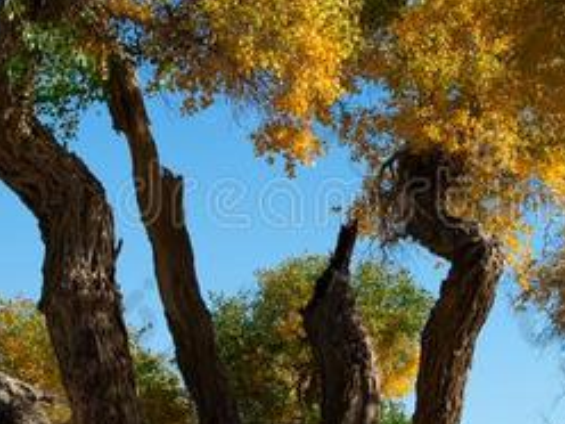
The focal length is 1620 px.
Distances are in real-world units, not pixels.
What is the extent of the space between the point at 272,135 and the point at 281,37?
1939mm

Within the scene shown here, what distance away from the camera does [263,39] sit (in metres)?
16.4

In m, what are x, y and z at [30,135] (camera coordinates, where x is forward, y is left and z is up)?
(14.25, 2.18, 0.66)

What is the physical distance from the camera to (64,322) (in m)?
14.0

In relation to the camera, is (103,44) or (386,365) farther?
(386,365)

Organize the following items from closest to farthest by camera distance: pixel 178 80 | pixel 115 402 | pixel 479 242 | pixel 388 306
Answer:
1. pixel 115 402
2. pixel 178 80
3. pixel 479 242
4. pixel 388 306

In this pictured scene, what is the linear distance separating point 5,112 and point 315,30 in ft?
12.1

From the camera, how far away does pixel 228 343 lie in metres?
31.6

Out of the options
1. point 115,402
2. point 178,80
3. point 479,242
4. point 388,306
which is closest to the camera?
point 115,402

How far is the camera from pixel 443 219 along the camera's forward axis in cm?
2043

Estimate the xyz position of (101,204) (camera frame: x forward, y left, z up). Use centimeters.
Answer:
(1427, 157, 7)

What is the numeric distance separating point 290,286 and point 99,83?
17.2 m

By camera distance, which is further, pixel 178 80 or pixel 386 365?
pixel 386 365

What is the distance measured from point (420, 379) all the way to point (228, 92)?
4974mm

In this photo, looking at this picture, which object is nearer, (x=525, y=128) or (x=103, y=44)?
(x=103, y=44)

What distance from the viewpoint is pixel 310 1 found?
16.4 meters

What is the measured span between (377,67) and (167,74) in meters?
4.44

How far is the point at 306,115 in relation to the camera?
17850 millimetres

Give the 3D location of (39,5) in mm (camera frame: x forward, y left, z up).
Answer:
(14786, 2183, 1861)

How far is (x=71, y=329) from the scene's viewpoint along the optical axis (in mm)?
13933

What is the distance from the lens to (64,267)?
13939 millimetres

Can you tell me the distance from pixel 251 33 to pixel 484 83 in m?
4.51

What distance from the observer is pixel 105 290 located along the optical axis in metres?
14.1
